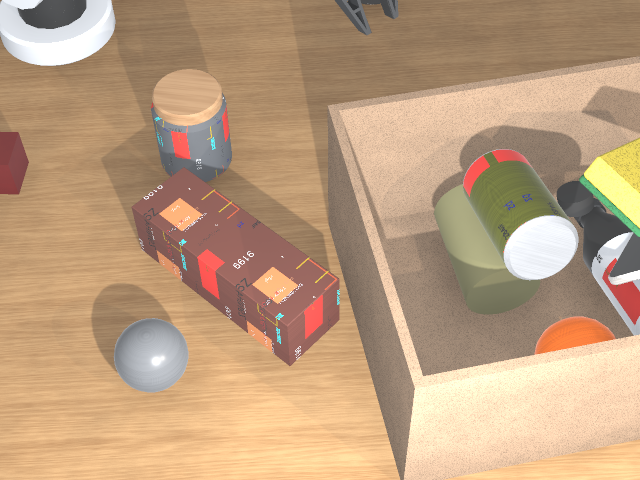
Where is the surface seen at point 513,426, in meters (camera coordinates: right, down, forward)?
(0.157, 0.151, 0.833)

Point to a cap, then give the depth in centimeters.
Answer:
[575, 199], 100.3 centimeters

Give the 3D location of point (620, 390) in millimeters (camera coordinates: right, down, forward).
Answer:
(241, 121, 823)

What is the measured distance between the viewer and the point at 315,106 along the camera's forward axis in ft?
3.84

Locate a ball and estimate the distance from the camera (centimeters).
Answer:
(151,355), 89.5 centimeters

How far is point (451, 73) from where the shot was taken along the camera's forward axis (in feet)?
3.94

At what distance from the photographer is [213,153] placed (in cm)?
106.7

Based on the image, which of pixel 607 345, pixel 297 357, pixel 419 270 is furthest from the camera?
pixel 419 270

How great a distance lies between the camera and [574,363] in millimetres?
770

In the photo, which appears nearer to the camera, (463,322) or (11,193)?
(463,322)

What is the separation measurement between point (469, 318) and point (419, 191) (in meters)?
0.14

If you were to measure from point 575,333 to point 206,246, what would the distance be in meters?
0.34

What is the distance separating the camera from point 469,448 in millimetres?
848

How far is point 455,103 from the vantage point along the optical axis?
37.43 inches

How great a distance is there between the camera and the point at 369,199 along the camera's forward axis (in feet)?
3.39

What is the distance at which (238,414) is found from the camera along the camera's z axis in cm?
92.7

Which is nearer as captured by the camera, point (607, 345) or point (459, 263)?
point (607, 345)

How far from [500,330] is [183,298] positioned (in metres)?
0.31

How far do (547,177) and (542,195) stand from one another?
198 mm
